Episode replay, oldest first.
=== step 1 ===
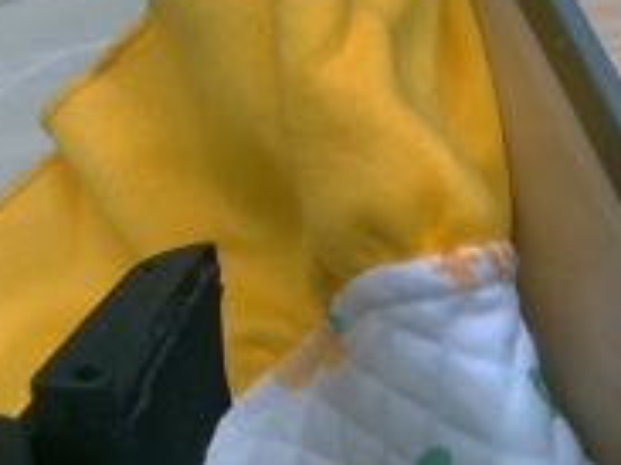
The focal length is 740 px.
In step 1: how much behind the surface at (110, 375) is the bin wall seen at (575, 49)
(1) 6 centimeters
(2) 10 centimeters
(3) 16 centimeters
1
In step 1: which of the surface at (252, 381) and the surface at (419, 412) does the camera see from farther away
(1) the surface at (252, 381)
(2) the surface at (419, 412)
1
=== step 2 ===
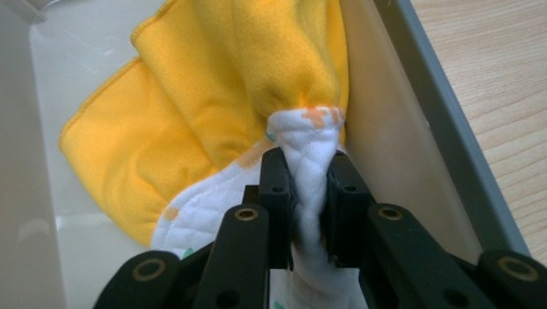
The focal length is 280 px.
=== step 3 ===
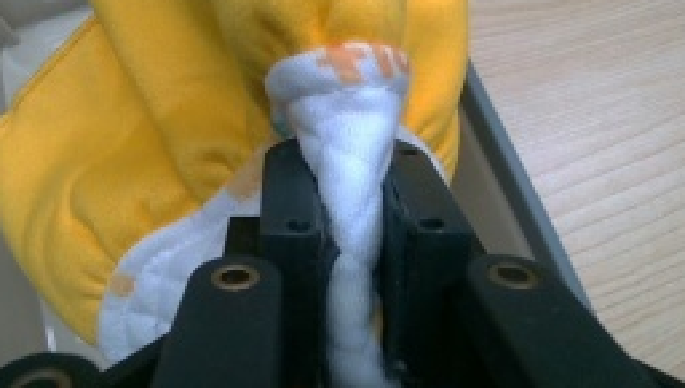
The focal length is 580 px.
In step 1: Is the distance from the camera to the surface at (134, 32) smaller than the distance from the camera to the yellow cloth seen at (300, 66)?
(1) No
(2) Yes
1
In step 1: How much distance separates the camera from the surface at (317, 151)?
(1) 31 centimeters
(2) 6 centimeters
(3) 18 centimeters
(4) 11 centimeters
4
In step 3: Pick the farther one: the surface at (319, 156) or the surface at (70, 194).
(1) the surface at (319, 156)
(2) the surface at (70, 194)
2
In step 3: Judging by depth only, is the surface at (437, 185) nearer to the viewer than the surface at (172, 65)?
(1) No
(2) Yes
2
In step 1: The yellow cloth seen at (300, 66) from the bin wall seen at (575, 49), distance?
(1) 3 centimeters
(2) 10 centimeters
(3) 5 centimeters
3
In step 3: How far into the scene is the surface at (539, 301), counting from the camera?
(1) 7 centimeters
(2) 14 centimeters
1
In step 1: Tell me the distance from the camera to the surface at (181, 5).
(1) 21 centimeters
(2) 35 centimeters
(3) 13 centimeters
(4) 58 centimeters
3
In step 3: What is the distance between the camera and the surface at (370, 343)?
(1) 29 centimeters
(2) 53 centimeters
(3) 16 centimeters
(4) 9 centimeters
4
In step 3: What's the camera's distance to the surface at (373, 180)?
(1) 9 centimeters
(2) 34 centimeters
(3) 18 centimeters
1
